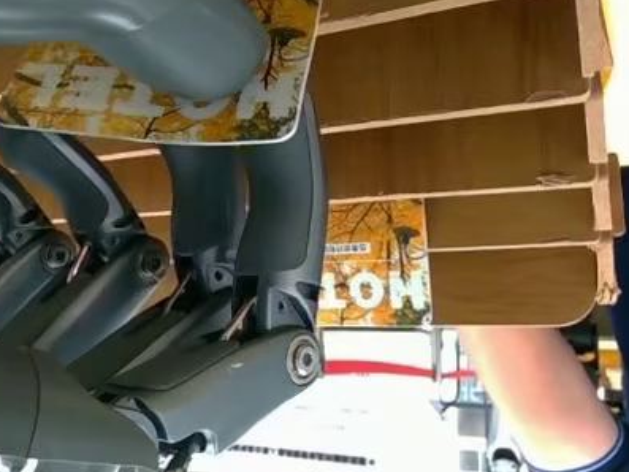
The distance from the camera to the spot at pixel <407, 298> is 19.7cm.
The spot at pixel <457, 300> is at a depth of 21.2cm.
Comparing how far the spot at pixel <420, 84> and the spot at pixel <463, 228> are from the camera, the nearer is the spot at pixel <420, 84>.
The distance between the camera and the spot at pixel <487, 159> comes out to 17.0cm.
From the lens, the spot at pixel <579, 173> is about 16.0cm away.
